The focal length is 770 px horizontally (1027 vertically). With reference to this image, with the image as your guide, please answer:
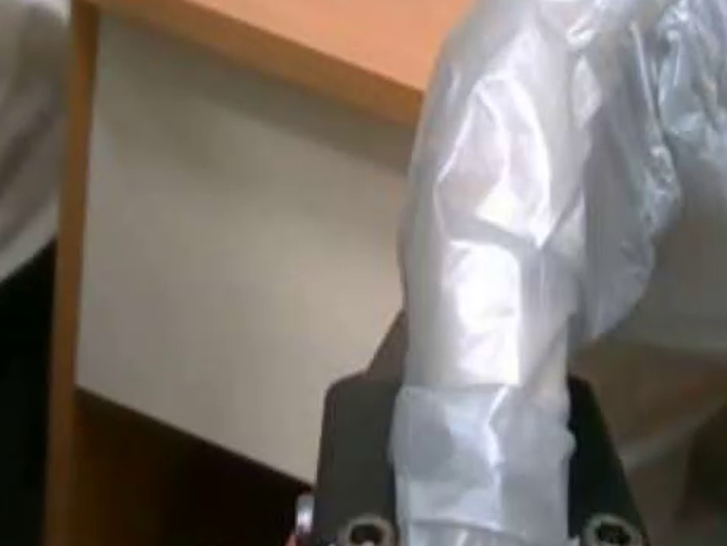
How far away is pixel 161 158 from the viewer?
0.331 m

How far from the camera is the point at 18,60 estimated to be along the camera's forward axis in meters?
0.423

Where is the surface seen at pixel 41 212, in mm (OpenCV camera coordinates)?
(-198, -27, 481)

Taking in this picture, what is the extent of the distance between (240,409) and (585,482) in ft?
0.884

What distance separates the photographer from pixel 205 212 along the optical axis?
1.093 ft

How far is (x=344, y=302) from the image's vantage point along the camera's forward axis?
0.331 m

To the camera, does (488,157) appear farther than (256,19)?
No

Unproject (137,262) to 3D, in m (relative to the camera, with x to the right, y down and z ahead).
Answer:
(-0.102, -0.003, 0.350)

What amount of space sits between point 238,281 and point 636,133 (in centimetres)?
23.7

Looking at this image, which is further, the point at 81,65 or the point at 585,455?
the point at 81,65

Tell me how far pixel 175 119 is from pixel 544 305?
0.243 metres

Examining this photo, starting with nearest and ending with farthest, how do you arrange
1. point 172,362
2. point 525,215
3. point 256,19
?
point 525,215 < point 256,19 < point 172,362

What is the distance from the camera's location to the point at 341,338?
13.28 inches

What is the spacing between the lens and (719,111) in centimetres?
13.0

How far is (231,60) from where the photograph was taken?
30.7cm

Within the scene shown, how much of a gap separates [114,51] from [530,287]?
0.832 feet

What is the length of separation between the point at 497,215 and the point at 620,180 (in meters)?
0.027

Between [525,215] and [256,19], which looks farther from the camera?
[256,19]

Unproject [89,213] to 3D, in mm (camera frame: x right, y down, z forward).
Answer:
(-123, -19, 350)

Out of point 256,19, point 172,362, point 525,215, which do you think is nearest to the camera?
point 525,215

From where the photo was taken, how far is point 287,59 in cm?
28.5

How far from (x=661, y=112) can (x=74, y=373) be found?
32.2 cm

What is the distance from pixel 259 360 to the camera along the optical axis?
0.351 meters
